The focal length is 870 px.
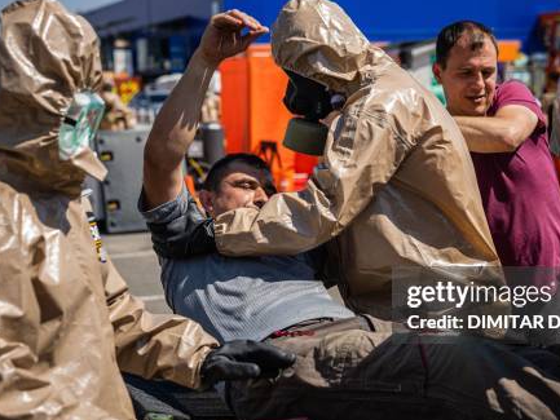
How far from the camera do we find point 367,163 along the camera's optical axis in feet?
8.42

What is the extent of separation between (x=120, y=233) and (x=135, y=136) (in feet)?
3.64

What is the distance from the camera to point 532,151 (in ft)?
10.5

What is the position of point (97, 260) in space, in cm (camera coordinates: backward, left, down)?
(-213, 44, 12)

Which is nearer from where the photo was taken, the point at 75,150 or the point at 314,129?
the point at 75,150

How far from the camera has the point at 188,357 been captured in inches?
91.3

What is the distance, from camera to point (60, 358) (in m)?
1.90

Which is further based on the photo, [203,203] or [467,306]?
[203,203]

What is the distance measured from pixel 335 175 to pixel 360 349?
521mm

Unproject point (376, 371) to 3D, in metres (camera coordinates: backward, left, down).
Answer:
(-2.50, -0.28, 0.47)

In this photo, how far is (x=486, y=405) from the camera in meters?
2.28

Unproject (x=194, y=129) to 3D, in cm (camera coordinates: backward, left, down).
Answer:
(-299, 29, -27)

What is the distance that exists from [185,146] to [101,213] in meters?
7.19

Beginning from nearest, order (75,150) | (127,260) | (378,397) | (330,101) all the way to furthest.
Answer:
(75,150), (378,397), (330,101), (127,260)

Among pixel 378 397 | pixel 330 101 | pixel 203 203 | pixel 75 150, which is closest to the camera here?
pixel 75 150

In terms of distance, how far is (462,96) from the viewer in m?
3.34

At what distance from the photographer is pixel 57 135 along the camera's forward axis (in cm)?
187

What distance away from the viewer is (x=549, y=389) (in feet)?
7.23

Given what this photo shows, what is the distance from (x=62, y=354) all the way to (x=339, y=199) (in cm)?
97

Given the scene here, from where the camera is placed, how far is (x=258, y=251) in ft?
8.73

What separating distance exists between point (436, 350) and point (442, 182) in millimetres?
542

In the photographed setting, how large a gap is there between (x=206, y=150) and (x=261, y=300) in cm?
754

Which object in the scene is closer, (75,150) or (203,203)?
(75,150)
